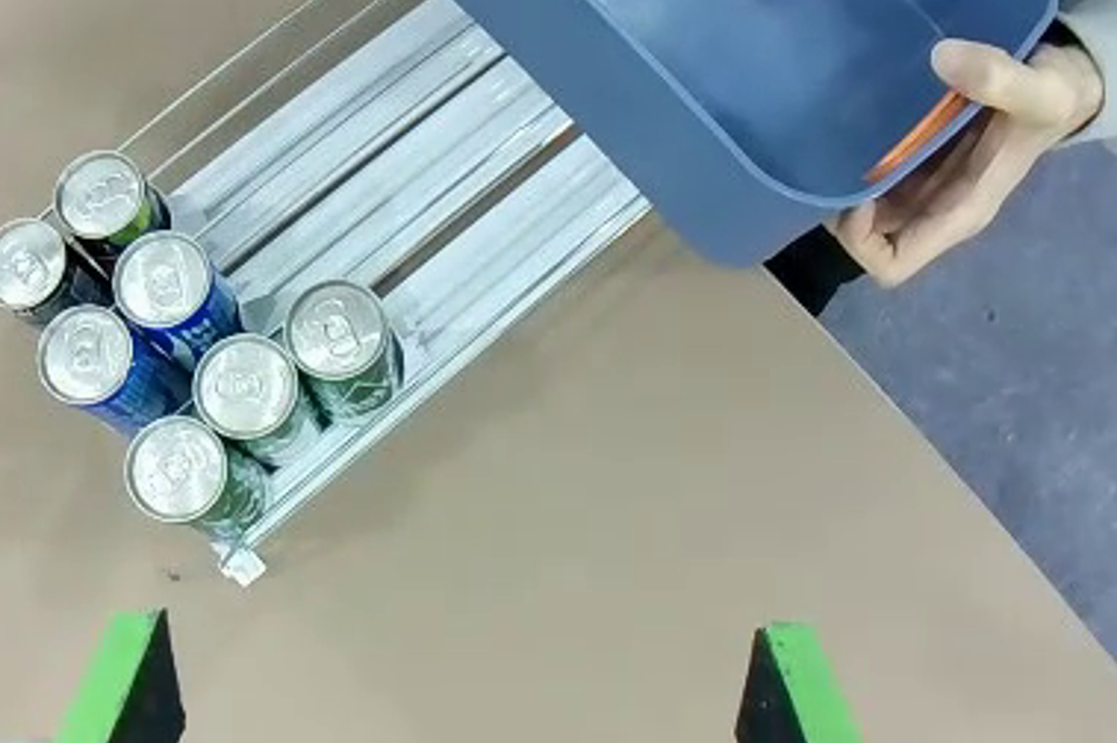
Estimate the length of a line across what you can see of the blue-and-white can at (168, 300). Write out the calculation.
True size ~ 4.8 cm
Endpoints: (136, 325), (211, 268)
Size in pixels = sqrt((211 - 136)**2 + (325 - 268)**2) = 94 px
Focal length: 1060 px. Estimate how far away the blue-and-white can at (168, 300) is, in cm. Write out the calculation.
Depth = focal length * true size / size in pixels = 1060 * 4.8 / 94 = 54.1 cm
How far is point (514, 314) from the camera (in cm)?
65.7
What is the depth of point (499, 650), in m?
0.616
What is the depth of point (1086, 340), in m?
1.606
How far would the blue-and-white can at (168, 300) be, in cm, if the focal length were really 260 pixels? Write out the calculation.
Depth = focal length * true size / size in pixels = 260 * 4.8 / 94 = 13.3 cm
